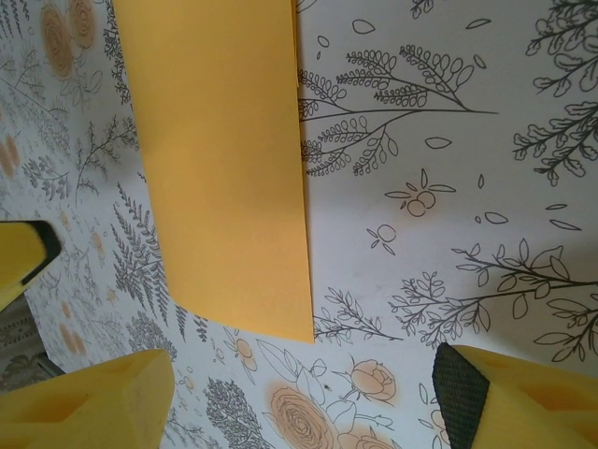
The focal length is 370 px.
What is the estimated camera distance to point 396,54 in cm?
9.4

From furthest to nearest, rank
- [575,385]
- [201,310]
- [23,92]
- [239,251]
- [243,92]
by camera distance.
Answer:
[23,92], [201,310], [239,251], [243,92], [575,385]

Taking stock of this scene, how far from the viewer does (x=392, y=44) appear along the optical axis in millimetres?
94

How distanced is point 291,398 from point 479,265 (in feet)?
0.367

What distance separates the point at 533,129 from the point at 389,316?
0.224 ft

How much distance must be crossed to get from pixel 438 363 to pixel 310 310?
0.057 m

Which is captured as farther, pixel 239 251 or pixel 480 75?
pixel 239 251

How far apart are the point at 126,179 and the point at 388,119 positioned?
0.164 metres

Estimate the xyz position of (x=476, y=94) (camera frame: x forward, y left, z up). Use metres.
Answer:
(0.085, -0.041, 0.030)

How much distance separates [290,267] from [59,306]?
373 mm

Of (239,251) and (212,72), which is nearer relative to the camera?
(212,72)

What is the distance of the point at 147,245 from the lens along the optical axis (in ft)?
0.707

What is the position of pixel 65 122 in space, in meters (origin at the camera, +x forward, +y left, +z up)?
(0.240, 0.157, 0.068)

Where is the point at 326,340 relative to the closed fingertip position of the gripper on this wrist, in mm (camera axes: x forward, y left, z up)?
(48, -8, -9)

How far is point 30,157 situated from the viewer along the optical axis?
1.018ft

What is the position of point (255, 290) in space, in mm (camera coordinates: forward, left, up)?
(154, 20, -28)

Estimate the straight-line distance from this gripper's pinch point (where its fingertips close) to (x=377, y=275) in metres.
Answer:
0.039

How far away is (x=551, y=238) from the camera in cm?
8.3

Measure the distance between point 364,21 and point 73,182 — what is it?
0.813ft

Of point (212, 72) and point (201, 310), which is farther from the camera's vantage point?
point (201, 310)

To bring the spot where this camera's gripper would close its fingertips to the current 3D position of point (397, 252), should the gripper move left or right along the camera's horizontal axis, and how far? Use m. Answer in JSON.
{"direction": "right", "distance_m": 0.028}

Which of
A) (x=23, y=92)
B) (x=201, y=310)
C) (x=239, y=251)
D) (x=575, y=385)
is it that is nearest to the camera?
(x=575, y=385)

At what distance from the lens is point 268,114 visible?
0.409ft

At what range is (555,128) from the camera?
3.04 inches

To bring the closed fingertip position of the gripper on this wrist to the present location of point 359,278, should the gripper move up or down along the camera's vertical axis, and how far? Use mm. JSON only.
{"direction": "up", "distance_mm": 18}

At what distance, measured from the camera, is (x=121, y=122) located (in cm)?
19.3

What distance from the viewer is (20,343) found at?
568 mm
